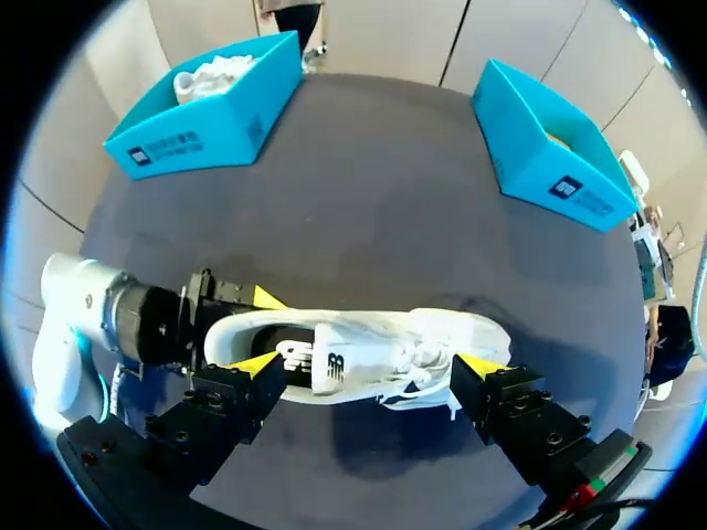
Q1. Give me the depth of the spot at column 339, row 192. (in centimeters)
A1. 30.3 centimeters.

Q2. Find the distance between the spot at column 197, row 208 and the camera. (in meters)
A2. 0.281 meters.

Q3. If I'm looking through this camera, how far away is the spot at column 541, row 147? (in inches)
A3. 8.5 inches.

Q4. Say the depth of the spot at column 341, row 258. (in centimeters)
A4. 27.7 centimeters.

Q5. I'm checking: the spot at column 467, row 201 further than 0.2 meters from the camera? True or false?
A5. True.

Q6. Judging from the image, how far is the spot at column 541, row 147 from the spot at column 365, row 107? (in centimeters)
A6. 31.8 centimeters.

